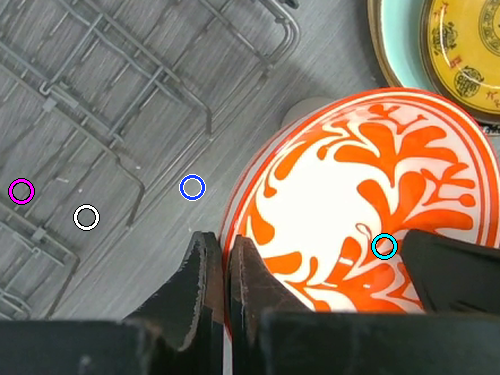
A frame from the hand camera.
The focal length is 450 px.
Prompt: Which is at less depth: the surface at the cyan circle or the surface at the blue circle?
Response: the surface at the cyan circle

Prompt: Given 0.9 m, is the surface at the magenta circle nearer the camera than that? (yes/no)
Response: yes

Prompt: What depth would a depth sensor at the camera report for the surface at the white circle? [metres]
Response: 0.392 m

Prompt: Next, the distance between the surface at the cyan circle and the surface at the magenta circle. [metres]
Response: 0.317 m

